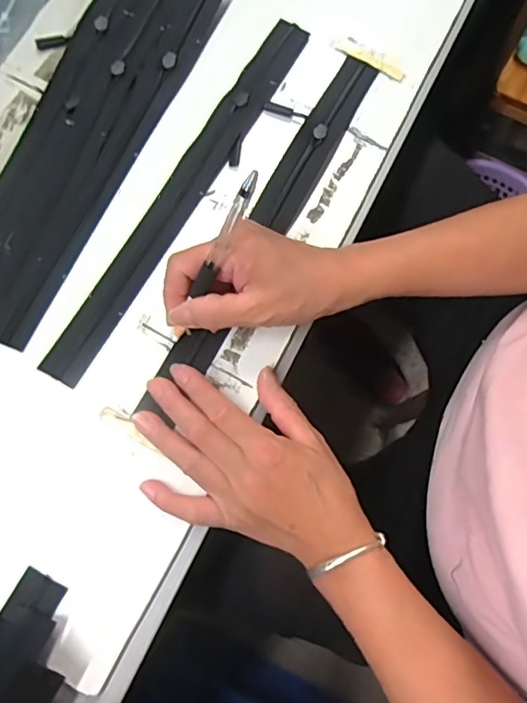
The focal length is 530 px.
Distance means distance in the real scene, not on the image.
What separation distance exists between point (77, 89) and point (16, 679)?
415 mm

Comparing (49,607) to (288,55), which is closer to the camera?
(49,607)

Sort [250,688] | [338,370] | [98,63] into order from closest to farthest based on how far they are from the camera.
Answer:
[98,63]
[250,688]
[338,370]

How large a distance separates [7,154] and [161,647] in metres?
0.643

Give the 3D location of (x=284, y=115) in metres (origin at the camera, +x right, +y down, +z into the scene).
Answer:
(0.018, -0.195, 0.438)

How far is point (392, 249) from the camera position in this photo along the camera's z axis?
36.4 centimetres

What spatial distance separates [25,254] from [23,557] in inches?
8.43

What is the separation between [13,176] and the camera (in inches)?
16.16

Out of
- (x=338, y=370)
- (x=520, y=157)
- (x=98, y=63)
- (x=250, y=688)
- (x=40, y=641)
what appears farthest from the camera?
(x=520, y=157)

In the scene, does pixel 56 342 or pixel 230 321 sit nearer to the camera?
pixel 230 321

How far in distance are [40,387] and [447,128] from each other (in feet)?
2.832

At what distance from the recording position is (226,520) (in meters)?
0.357

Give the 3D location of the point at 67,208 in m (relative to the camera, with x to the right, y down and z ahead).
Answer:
(-0.150, -0.110, 0.406)

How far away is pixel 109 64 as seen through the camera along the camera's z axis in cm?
42.7

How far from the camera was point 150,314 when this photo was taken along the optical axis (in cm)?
39.3

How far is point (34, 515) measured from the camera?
0.358 metres

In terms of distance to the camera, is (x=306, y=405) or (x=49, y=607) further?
(x=306, y=405)

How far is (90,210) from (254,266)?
0.159m

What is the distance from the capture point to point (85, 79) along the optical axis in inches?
16.70

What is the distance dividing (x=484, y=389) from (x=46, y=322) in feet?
1.017

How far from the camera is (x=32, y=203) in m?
0.404

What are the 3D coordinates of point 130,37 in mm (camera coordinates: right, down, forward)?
(-110, -259, 436)

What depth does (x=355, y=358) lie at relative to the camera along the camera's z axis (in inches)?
44.49
